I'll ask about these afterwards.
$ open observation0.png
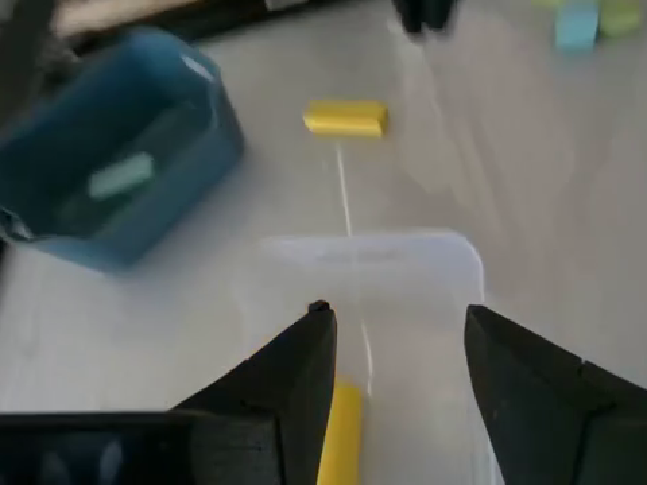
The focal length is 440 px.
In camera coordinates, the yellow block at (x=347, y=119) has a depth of thirty-nine centimetres.
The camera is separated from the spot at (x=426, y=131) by thirty-seven centimetres.
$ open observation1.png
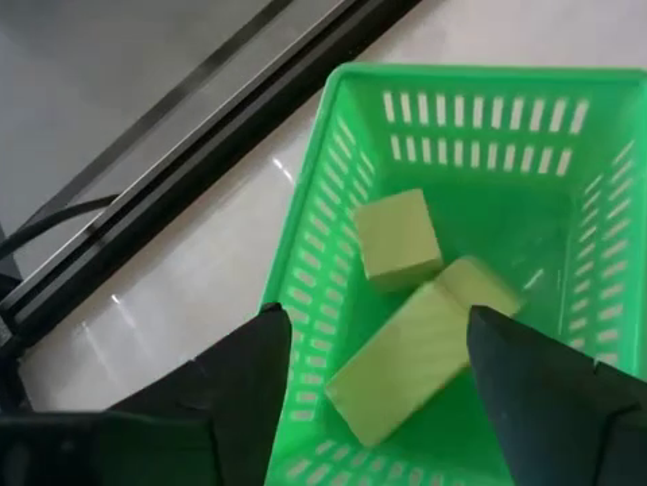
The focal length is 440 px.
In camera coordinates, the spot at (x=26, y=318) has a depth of twenty-five centimetres.
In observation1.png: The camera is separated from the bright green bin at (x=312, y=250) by seventeen centimetres.
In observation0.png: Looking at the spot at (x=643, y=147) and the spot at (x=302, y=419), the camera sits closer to the spot at (x=302, y=419).
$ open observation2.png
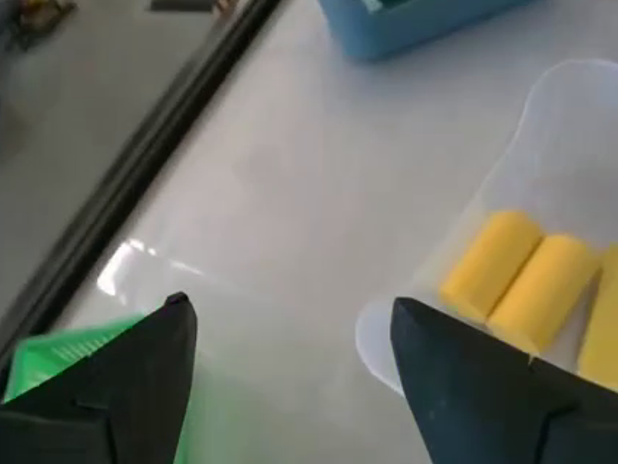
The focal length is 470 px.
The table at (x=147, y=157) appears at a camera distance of forty-three centimetres.
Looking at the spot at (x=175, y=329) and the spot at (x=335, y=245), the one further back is the spot at (x=335, y=245).
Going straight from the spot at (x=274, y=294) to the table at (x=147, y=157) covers twenty centimetres.
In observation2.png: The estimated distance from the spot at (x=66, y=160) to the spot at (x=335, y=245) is one hundred ninety-four centimetres.
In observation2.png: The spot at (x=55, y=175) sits one hundred ninety centimetres from the camera.
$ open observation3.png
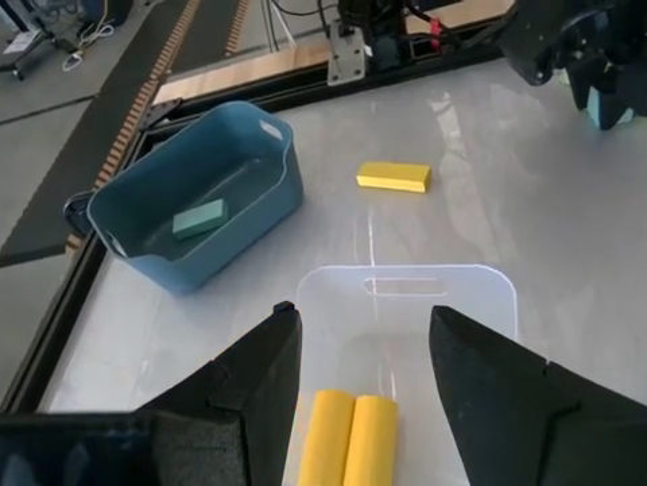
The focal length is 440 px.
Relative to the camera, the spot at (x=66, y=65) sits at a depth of three hundred sixty centimetres.
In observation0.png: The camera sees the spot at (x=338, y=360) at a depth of thirty centimetres.
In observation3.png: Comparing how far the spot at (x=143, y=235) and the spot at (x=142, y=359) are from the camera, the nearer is the spot at (x=142, y=359).
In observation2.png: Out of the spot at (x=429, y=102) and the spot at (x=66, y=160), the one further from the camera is the spot at (x=66, y=160).
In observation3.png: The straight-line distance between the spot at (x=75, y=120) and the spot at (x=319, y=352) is three hundred fifteen centimetres.
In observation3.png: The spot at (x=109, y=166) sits two hundred thirty-eight centimetres from the camera.
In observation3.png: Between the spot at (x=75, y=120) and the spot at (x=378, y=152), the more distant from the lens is the spot at (x=75, y=120).
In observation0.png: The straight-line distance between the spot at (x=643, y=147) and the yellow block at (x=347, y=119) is twenty-four centimetres.
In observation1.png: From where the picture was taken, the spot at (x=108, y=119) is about one hundred sixty-six centimetres away.
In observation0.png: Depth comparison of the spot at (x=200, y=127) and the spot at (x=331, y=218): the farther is the spot at (x=200, y=127).
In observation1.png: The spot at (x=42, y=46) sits one hundred ninety-six centimetres from the camera.
